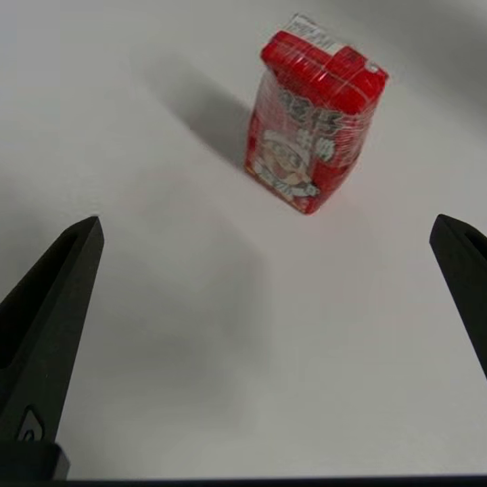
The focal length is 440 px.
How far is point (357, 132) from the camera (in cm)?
18.3
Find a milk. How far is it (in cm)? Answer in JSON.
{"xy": [312, 114], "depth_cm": 17.6}
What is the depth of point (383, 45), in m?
0.287
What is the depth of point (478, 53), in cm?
28.5
